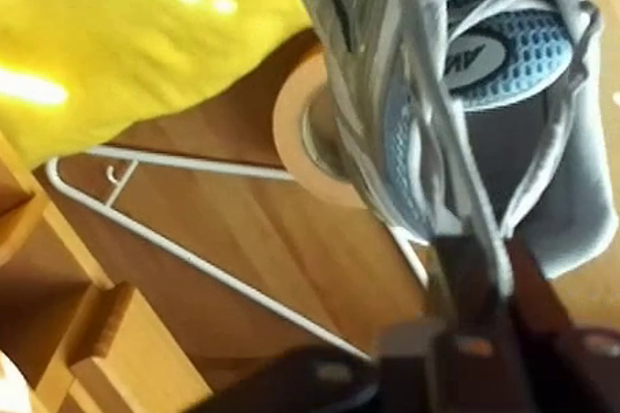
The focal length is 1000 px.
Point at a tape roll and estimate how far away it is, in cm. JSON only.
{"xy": [304, 127], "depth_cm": 69.4}
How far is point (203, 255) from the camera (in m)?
0.80
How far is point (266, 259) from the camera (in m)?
0.79
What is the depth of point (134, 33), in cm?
59.6
